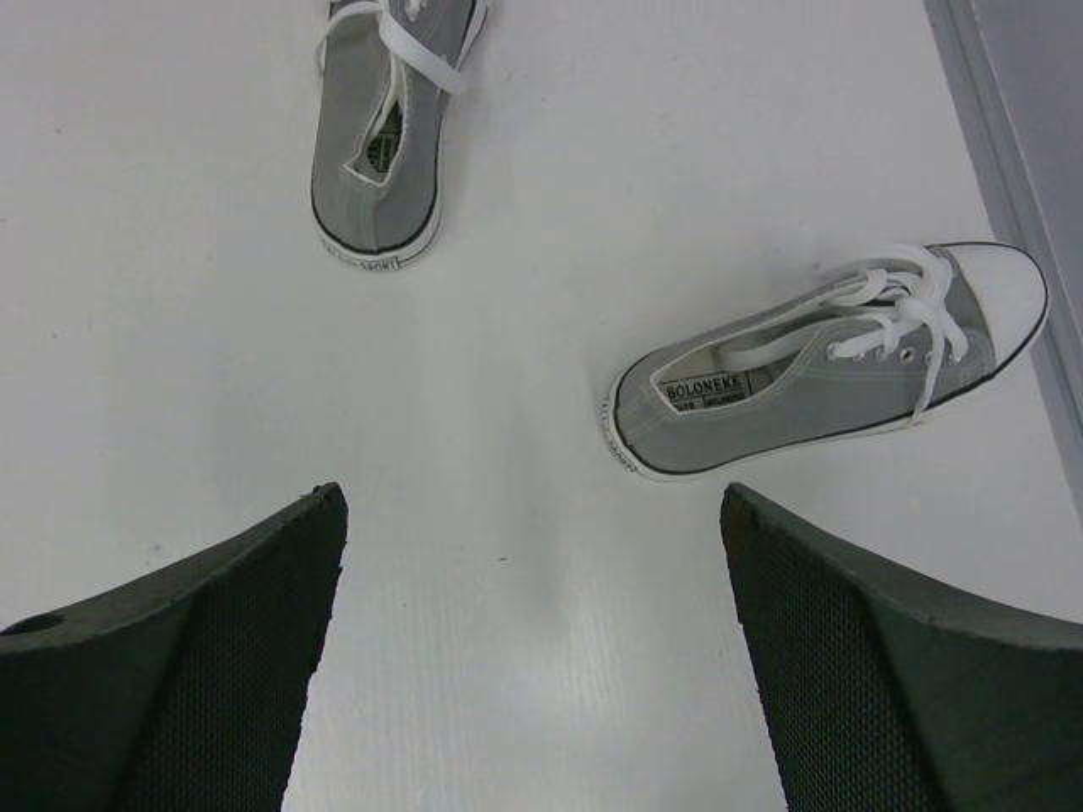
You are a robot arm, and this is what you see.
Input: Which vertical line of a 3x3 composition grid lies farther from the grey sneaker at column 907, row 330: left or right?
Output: Left.
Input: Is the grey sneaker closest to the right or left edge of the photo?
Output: Right.
